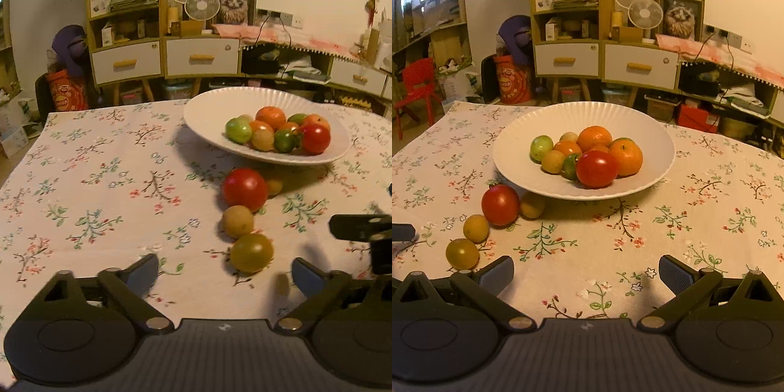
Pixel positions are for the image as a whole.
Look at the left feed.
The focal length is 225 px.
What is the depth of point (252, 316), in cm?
13.9
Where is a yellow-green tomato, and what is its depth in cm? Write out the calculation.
Position in the image: (251, 252)
Edge pixels: (235, 268), (268, 238)
Size in the image = sqrt((268 - 235)^2 + (268 - 238)^2) = 45 px
True size ≈ 3.1 cm
Distance from the camera = focal length * true size / size in the image = 225 * 3.1 / 45 = 15.5 cm
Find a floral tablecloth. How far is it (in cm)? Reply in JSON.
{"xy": [96, 181], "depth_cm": 22.2}
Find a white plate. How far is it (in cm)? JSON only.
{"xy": [207, 118], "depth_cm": 26.9}
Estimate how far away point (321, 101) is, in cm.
112.3
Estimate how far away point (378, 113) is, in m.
1.262
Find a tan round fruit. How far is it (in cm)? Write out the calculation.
Position in the image: (237, 221)
Edge pixels: (223, 227), (253, 214)
Size in the image = sqrt((253 - 223)^2 + (227 - 214)^2) = 33 px
True size ≈ 2.5 cm
Distance from the camera = focal length * true size / size in the image = 225 * 2.5 / 33 = 17.0 cm
